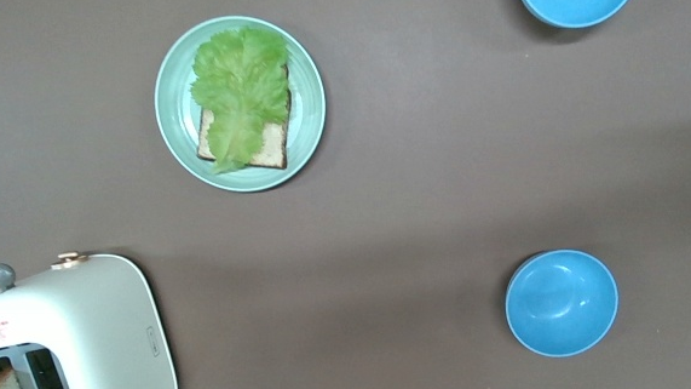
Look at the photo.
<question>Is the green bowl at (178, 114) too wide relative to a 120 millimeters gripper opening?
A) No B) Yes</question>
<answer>B</answer>
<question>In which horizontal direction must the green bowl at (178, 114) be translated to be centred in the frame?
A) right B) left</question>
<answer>A</answer>
